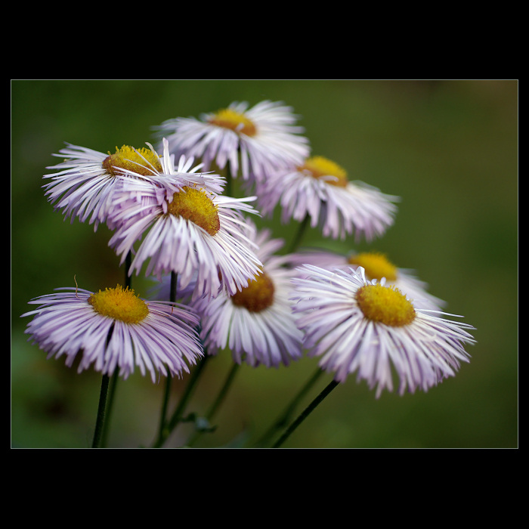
- is the bouquet of flowers at [237, 270] thinner than 4 centimeters across
Answer yes or no.
- no
- The length of the daisy flower at [375, 331] is what (cm)? Roughly is fine. Reply in plain English.
- A ruler laid along the daisy flower at [375, 331] would read about 4 centimeters.
- Can you estimate how far the bouquet of flowers at [237, 270] is from the flower disc floret at [385, 305] (cm)? Roughly is fine. Reply in plain English.
- The flower disc floret at [385, 305] and the bouquet of flowers at [237, 270] are 3 centimeters apart.
